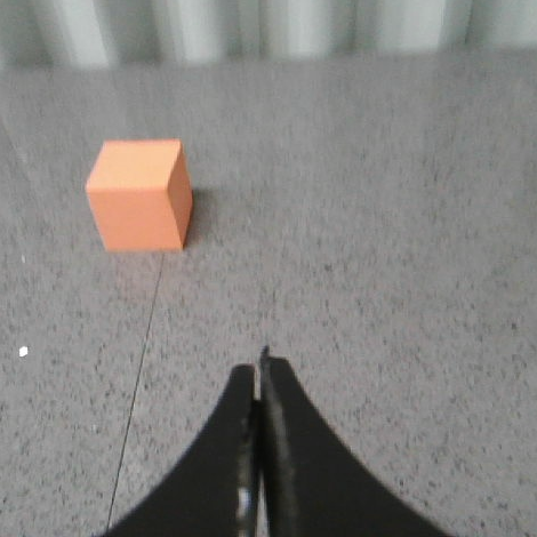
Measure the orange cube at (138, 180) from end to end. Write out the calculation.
Physical size ≈ 8.4 cm
Edges: (137, 141), (141, 250)
Apparent size = √((141 - 137)² + (250 - 141)²) = 109 px
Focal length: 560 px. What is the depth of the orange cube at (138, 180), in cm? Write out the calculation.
Depth = focal length · physical size / apparent size = 560 · 8.4 / 109 = 43.2 cm
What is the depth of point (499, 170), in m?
0.477
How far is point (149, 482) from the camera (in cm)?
30.2
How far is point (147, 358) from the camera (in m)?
0.360
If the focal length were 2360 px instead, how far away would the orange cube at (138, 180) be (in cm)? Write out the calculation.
Depth = focal length · physical size / apparent size = 2360 · 8.4 / 109 = 181.9 cm
